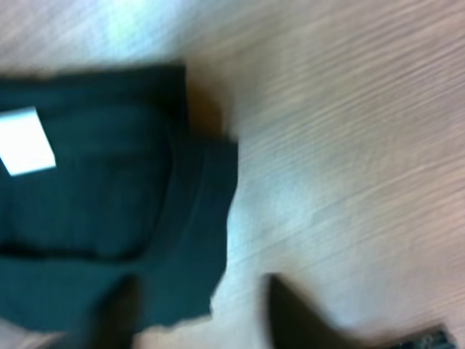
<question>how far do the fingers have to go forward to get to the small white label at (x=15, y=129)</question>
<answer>I'd say 12.9 centimeters.</answer>
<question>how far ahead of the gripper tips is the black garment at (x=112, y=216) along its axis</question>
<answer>12.7 centimeters more.</answer>
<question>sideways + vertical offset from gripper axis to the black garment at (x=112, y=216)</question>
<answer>You'd move 6.7 centimeters to the left and 5.5 centimeters down.</answer>
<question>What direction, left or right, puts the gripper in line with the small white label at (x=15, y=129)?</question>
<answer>Looks like left.</answer>
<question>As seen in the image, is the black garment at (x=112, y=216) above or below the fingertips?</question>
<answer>The black garment at (x=112, y=216) appears above the fingertips in the image.</answer>
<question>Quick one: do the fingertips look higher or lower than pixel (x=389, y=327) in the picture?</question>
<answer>The fingertips are higher in the picture.</answer>
